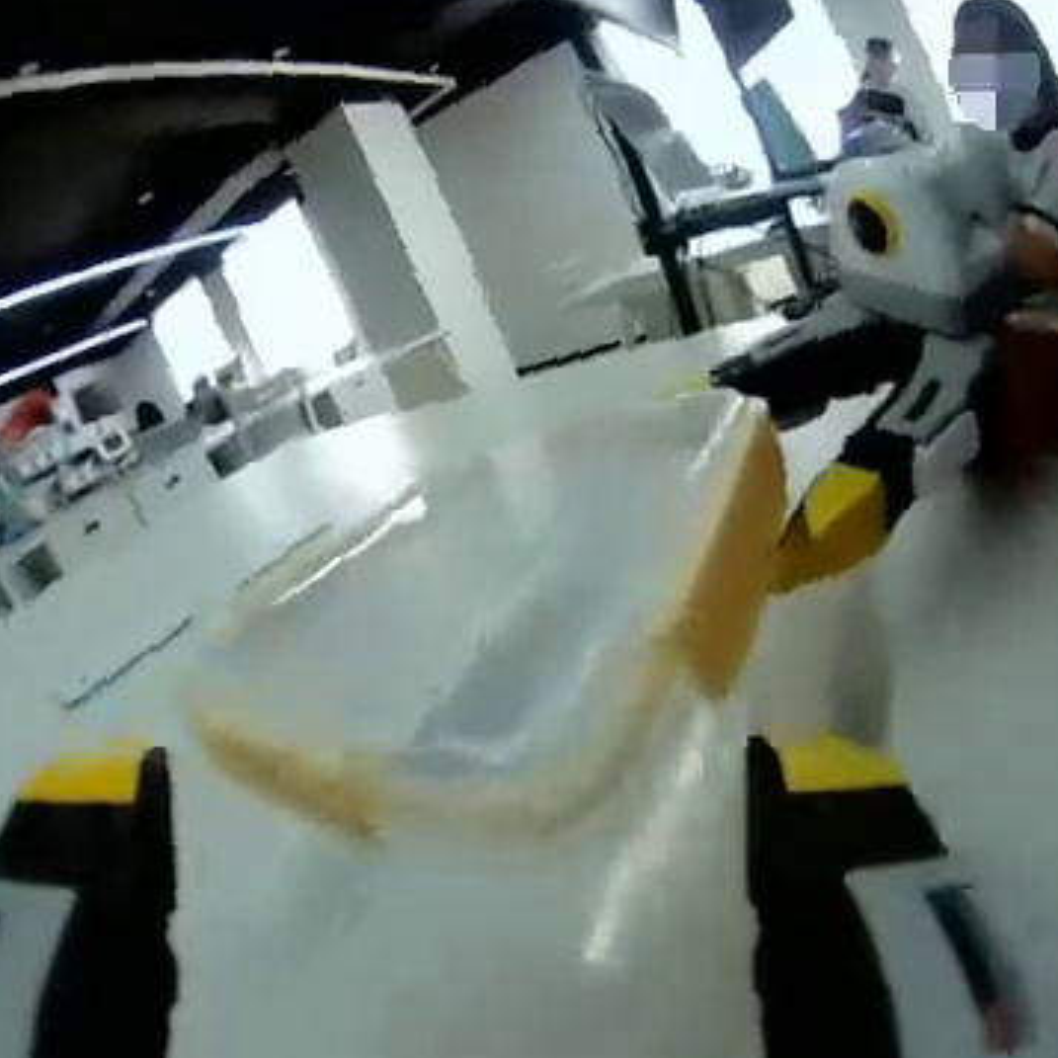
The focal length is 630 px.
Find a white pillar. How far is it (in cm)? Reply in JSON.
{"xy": [383, 223], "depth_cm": 429.4}
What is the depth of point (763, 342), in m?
0.271
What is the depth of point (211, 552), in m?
0.692
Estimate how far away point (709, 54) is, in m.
3.490
